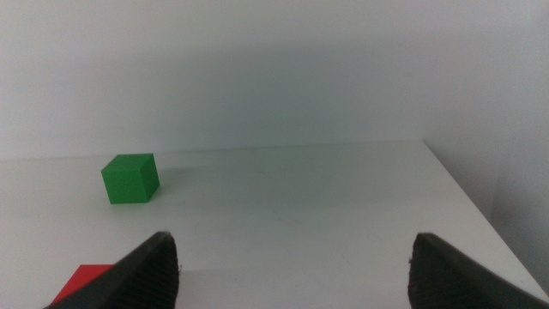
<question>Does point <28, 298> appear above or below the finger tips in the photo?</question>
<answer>below</answer>
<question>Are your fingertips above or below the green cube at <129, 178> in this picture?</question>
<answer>below</answer>
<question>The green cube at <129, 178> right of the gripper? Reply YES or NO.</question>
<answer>NO</answer>
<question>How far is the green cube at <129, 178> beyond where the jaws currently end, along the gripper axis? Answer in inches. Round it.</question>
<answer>14 inches</answer>
